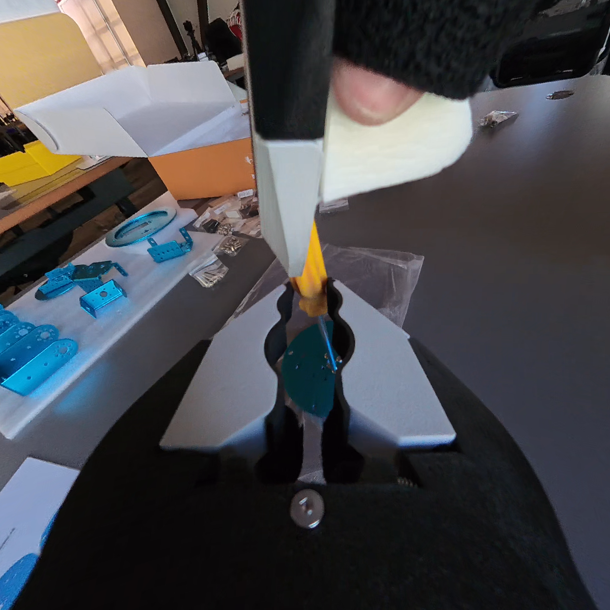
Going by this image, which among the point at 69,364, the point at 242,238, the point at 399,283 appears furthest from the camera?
the point at 242,238

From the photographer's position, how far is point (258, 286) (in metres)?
0.318

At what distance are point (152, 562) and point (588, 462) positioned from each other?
20.0cm

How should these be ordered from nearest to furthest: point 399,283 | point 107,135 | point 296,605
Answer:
point 296,605 < point 399,283 < point 107,135

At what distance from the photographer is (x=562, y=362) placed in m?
0.177

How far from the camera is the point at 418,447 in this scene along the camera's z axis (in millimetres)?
62

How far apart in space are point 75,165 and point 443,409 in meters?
1.612

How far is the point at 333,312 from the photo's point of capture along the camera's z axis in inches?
5.15

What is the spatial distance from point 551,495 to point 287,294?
0.165m

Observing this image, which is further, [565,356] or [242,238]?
[242,238]

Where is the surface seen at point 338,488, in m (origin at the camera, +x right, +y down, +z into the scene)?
(0.006, 0.034, 0.052)

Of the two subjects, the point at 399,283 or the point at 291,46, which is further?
the point at 399,283

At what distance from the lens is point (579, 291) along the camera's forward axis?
0.207 metres

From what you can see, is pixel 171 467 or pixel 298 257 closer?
pixel 171 467

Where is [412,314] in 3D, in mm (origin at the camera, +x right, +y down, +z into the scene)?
(91, 8, 234)

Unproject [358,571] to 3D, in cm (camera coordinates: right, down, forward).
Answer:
(0.8, 4.0, 4.2)

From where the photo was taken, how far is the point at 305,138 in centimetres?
6.3

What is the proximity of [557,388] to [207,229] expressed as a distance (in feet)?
1.453

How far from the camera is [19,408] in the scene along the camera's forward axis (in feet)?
0.926

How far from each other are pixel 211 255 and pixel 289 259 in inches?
11.71

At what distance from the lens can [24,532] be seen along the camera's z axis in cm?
19.9

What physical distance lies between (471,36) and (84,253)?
630mm

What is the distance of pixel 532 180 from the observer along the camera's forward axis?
1.035 feet
